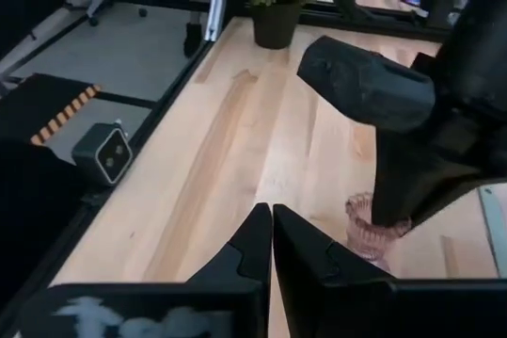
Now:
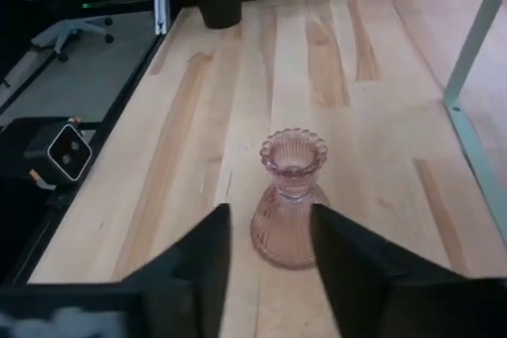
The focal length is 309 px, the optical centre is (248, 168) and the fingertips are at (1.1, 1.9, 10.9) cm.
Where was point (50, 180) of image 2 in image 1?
[91, 178]
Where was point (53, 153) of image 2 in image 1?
[100, 156]
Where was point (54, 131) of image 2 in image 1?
[103, 133]
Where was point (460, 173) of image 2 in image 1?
[482, 257]
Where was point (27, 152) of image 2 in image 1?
[78, 151]
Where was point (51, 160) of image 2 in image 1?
[97, 162]
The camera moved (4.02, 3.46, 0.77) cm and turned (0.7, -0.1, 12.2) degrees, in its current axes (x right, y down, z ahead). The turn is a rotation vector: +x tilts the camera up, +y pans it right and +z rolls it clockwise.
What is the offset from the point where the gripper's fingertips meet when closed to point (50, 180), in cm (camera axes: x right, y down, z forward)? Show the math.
Same point in image 1: (91, 178)
Lens distortion: small
With the camera's turn undone = (91, 178) rotated by (-0.7, 0.1, -12.2) degrees = (98, 215)
Shift in x = 98 - 50 = 48 px
Pixels from centre = 98 - 248 = -150 px
Depth = (focal length × move right - pixels from centre × move ahead) / shift = (309 × 4.02 - (-150) × 0.77) / 48 = (1242.18 - (-115.5)) / 48 = 1357.68 / 48 = 28.3 cm
Right of the camera ≈ -18.4 cm
Down from the camera ≈ 1.1 cm
From the fingertips = (right, down, depth) - fingertips = (-18.4, 1.1, 28.3) - (1.1, 1.9, 10.9) = (-19.5, -0.8, 17.4) cm
Between the fingers? no
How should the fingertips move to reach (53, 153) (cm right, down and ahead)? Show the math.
Same point in image 1: (100, 156)
Lens distortion: small
With the camera's turn undone = (100, 156) rotated by (-0.7, 0.1, -12.2) degrees = (102, 191)
Shift in x = 102 - 53 = 49 px
Pixels from centre = 102 - 248 = -146 px
Depth = (focal length × move right - pixels from centre × move ahead) / shift = (309 × 4.02 - (-146) × 0.77) / 49 = (1242.18 - (-112.42)) / 49 = 1354.6 / 49 = 27.6 cm
Right of the camera ≈ -17.6 cm
Down from the camera ≈ -1.4 cm
From the fingertips = (right, down, depth) - fingertips = (-17.6, -1.4, 27.6) - (1.1, 1.9, 10.9) = (-18.7, -3.3, 16.7) cm
Between the fingers? no
